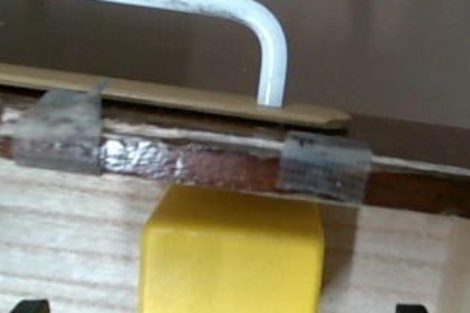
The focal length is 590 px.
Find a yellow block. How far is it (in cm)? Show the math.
Pixel: (230, 292)
Opposite edges: (139, 286), (318, 304)
Apparent span = √((318 - 139)² + (304 - 286)²) = 180 px
Actual span ≈ 4.8 cm
Depth = focal length · actual span / apparent span = 590 · 4.8 / 180 = 15.7 cm
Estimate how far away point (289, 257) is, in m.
0.154
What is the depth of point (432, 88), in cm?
30.9
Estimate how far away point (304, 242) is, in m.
0.153
